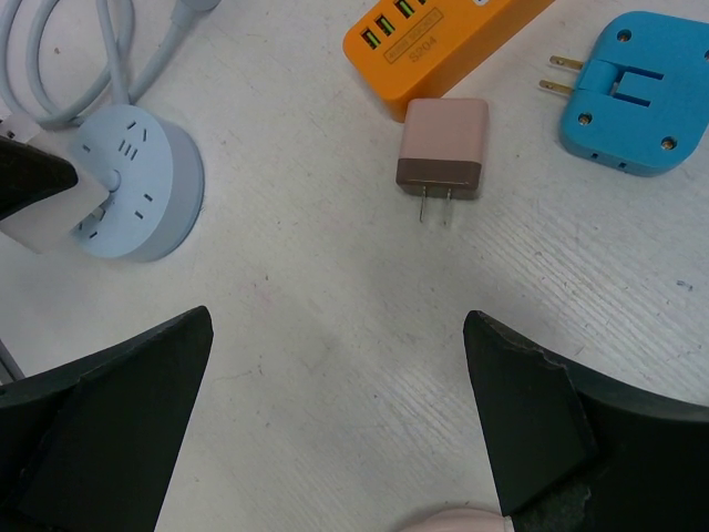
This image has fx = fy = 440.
Weighing the pink-brown charger near x=443, y=145 against the held plug near x=44, y=216, the one closer to the hand is the pink-brown charger.
The distance from the fingertips to the socket near x=139, y=183 is 19.1 cm.
To reach the blue adapter near x=637, y=93, the hand has to go right.
Depth-wise, along the approach, the blue adapter near x=637, y=93 lies in front of the fingers by 10.2 cm.
